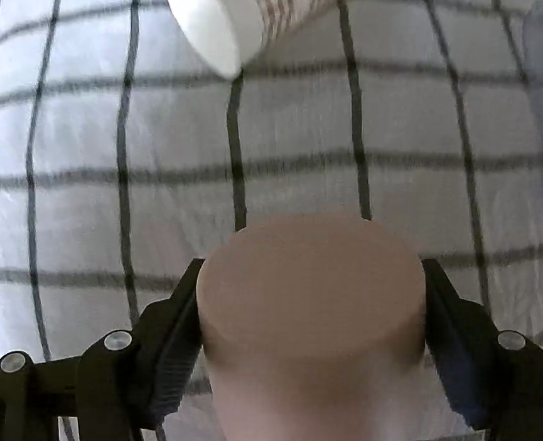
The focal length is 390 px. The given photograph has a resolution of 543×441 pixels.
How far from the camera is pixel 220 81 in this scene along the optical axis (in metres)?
0.189

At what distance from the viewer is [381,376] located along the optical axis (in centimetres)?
8.6

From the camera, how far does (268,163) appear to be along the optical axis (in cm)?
18.6

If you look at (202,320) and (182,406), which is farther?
(182,406)

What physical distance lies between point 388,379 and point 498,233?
5.30 inches

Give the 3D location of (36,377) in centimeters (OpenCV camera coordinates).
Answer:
(-5.5, 3.8, 7.2)

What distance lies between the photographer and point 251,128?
0.615ft

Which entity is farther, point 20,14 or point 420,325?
point 20,14

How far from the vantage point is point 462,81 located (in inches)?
7.37

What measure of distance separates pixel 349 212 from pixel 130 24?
6.44 inches

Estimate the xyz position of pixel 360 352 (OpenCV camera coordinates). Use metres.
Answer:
(0.019, 0.030, 0.082)

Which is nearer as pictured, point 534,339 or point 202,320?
point 202,320

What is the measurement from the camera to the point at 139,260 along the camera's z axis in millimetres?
185

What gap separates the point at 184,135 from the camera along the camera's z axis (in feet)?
0.617

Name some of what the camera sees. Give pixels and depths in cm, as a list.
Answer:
- checked cloth (80, 118): 19.0 cm

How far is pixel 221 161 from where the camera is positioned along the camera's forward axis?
187 mm

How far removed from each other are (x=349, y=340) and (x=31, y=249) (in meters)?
0.183

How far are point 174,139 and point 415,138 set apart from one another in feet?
0.404
